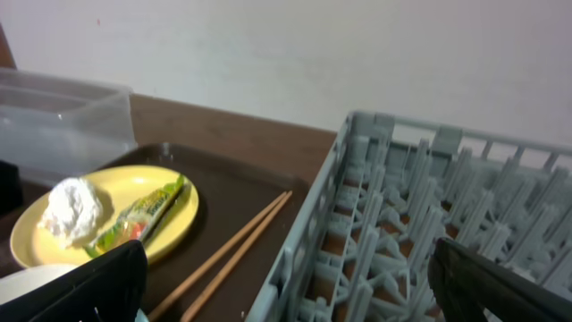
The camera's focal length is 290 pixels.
Where does the yellow plate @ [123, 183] sit, left or right, with respect to the gripper? left
Tool tip moves 70 cm along its heading. Still short of the yellow plate afterwards? Reply YES or NO. NO
